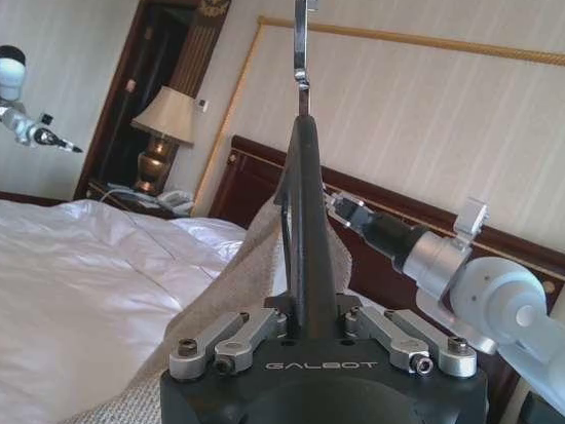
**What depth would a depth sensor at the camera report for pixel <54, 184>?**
About 359 cm

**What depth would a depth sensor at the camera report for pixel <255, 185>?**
About 249 cm

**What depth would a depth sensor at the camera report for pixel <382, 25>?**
About 221 cm

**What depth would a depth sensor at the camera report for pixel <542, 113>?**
About 173 cm

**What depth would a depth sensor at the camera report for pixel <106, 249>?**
About 148 cm

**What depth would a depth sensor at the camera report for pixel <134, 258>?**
About 145 cm

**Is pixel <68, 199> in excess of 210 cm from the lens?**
Yes

